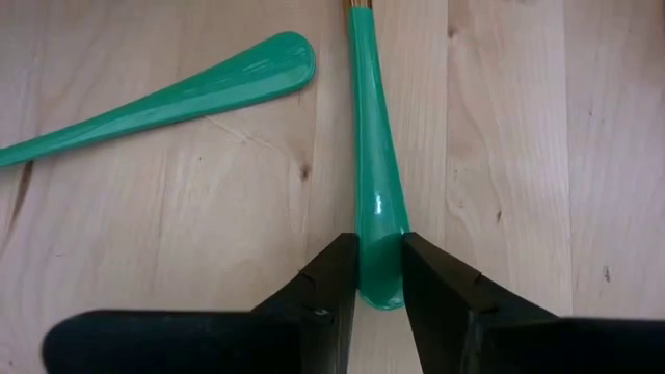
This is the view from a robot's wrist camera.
How far off is the spot at (302,64) from whoever took this picture? Measure in inches.

3.9 inches.

The spot at (26,149) — depth? Measure in inches.

3.5 inches.

Please tell me the depth of the spot at (328,27) as seen from the camera. Measure in inches.

4.0 inches.

In this picture, how far from the camera is the spot at (90,268)? Measure in inches.

3.6 inches.

How far apart are the spot at (437,226) and the spot at (302,64) in real space, point to point? Measure in inches.

2.5 inches.

What's the depth to the spot at (416,143)? Measure in inches.

4.0 inches.

Camera distance of the spot at (59,117)? Measure in inches.

3.7 inches.

